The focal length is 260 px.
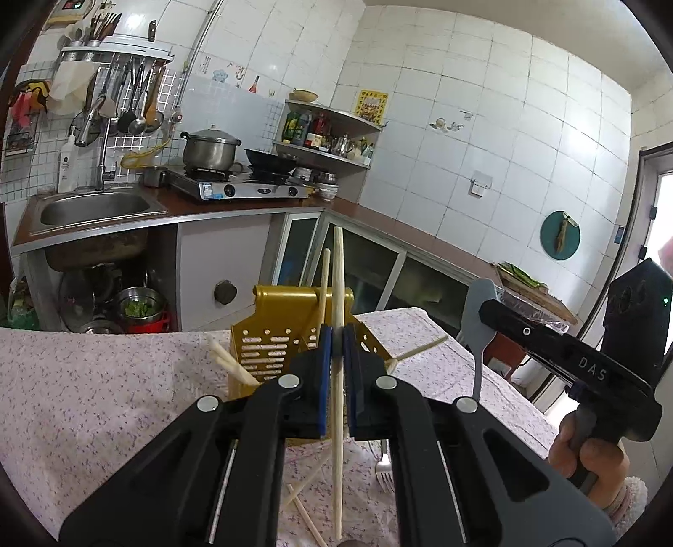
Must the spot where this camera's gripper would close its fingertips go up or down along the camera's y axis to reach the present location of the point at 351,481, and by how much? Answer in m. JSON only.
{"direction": "down", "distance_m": 0.203}

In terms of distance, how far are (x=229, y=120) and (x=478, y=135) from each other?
166.1cm

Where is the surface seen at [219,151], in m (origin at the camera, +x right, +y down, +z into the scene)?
(-0.495, -0.498, 0.950)

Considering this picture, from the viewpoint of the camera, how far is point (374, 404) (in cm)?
7.5

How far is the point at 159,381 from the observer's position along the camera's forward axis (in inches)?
9.94

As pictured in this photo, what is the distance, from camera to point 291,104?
157.7 centimetres

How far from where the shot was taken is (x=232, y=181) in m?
1.049

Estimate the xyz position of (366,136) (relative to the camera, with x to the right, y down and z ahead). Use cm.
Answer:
(24.4, -103.6, 185.0)

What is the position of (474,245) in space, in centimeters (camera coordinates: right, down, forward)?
(98.4, -15.8, 166.5)

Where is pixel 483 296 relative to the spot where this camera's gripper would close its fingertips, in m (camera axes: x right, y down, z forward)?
(0.112, -0.013, 0.043)

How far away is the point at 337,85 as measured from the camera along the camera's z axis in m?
1.879

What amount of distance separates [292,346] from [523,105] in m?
2.097

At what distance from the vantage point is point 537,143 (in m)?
1.249

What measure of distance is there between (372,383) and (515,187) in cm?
191.0

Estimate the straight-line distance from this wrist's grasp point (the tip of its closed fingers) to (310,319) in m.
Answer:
0.140

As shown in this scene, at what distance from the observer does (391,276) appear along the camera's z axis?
4.616ft

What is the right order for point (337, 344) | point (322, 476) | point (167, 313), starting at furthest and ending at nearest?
point (167, 313)
point (322, 476)
point (337, 344)

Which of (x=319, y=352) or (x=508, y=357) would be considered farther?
(x=508, y=357)

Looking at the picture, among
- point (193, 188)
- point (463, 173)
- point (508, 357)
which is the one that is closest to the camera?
point (193, 188)

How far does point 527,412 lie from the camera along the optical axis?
0.351 meters

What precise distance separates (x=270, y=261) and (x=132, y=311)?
77.4 cm

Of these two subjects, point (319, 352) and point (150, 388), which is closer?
point (319, 352)

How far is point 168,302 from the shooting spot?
94.5cm

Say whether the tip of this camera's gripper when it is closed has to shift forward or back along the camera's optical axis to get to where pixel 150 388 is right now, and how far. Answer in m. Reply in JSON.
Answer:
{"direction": "forward", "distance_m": 0.105}

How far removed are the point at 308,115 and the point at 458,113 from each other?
1091 millimetres

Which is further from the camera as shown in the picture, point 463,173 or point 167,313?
point 463,173

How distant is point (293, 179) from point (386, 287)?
0.866 m
